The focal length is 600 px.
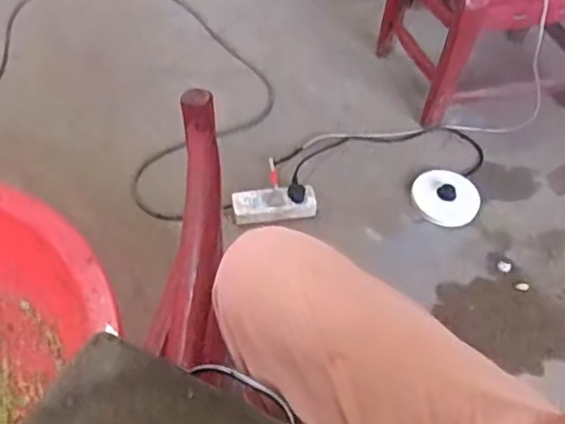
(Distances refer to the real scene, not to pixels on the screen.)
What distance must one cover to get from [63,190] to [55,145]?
0.10 m

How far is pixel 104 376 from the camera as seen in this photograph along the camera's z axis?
0.48m

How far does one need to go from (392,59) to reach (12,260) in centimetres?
86.4

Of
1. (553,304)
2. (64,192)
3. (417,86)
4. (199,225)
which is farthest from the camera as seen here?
(417,86)

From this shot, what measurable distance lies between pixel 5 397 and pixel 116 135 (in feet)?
1.69

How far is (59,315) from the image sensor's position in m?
0.90

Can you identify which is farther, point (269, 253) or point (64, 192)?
point (64, 192)

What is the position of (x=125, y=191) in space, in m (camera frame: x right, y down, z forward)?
(-0.299, -0.040, 1.137)

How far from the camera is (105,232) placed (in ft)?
3.46

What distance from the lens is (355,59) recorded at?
4.287ft

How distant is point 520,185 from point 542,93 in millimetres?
243

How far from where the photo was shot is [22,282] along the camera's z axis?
0.93m

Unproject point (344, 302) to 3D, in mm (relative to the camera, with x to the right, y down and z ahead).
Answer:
(48, 70, 459)

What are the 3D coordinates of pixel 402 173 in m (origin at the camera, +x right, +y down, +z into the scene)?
(0.235, -0.076, 1.171)

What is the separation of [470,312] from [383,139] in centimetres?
39.1

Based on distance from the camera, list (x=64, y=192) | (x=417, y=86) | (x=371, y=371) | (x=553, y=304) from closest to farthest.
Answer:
(x=371, y=371)
(x=553, y=304)
(x=64, y=192)
(x=417, y=86)

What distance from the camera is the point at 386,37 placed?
1319 millimetres

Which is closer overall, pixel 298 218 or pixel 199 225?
pixel 199 225

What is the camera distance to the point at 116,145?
1150 millimetres

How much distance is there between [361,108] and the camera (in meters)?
1.27

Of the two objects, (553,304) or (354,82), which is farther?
(354,82)

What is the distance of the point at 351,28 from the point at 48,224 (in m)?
0.91

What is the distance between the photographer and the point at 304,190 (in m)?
1.07
